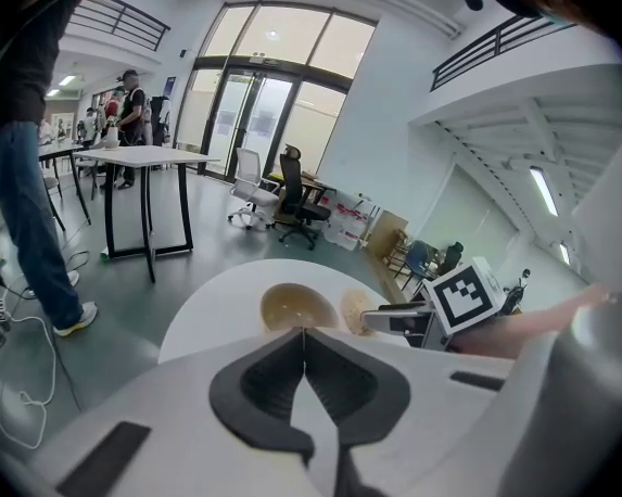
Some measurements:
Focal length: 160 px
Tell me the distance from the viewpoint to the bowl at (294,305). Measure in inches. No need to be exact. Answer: 10 inches
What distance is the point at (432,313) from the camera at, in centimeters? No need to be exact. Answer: 17 centimeters
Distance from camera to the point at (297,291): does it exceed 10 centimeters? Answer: yep
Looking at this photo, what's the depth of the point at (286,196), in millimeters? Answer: 1796 millimeters
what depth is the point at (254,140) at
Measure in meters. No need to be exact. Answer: 2.74 meters
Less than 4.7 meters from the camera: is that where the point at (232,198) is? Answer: yep
